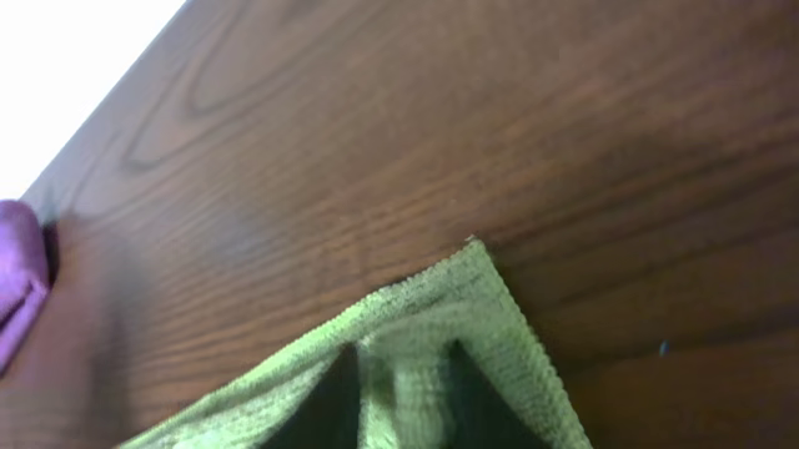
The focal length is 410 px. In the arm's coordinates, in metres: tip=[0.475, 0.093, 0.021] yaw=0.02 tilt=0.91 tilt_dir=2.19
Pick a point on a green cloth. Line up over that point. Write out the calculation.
Green cloth: at (451, 304)
Going straight down, the gripper lands at: (458, 365)
Offset right in the picture ≈ -0.001 m
Offset up in the picture ≈ 0.017 m
Picture right, in the arm's axes = (cos(yaw), sin(yaw)) = (cos(0.02), sin(0.02)) = (1.000, 0.020)
Picture up, in the arm's axes = (-sin(yaw), cos(yaw)) = (-0.020, 1.000)
Move = offset right × picture right + offset up × picture up = -0.001 × (1.000, 0.020) + 0.017 × (-0.020, 1.000) = (-0.001, 0.017) m
Target = tip + move = (0.475, 0.093) + (-0.001, 0.017) = (0.474, 0.110) m
Length of the move = √((-0.001)² + 0.017²) = 0.017 m
Lined up already (within 0.02 m)? 0.017 < 0.02, so yes
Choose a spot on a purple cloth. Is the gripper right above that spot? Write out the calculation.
Purple cloth: at (23, 260)
Going straight down, the gripper lands at: (458, 365)
Offset right in the picture ≈ -0.403 m
Offset up in the picture ≈ 0.071 m
Picture right, in the arm's axes = (cos(yaw), sin(yaw)) = (cos(0.02), sin(0.02)) = (1.000, 0.020)
Picture up, in the arm's axes = (-sin(yaw), cos(yaw)) = (-0.020, 1.000)
Move = offset right × picture right + offset up × picture up = -0.403 × (1.000, 0.020) + 0.071 × (-0.020, 1.000) = (-0.404, 0.063) m
Target = tip + move = (0.475, 0.093) + (-0.404, 0.063) = (0.071, 0.156) m
Length of the move = √((-0.404)² + 0.063²) = 0.409 m
Lined up (within 0.02 m)? 0.409 ≥ 0.02, so no
